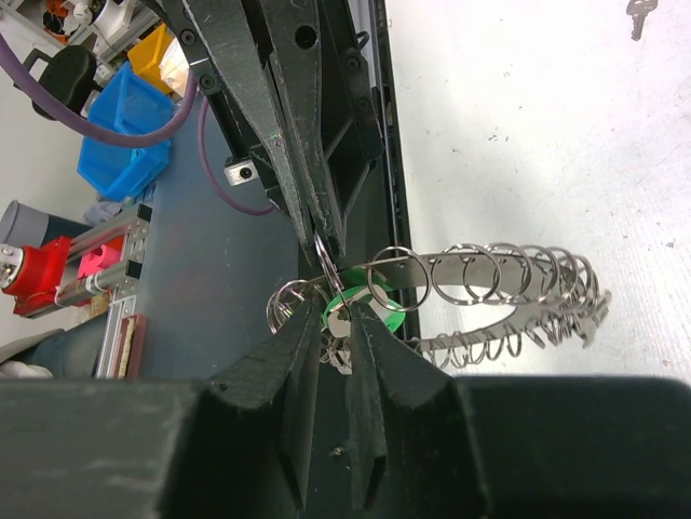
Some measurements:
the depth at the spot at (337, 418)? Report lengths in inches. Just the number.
18
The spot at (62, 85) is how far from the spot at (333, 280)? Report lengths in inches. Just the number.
81
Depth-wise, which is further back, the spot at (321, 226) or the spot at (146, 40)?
spot at (146, 40)
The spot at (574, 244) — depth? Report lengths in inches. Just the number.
15
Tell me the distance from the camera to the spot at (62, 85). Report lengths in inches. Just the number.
67
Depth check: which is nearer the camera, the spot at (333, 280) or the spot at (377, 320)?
spot at (377, 320)
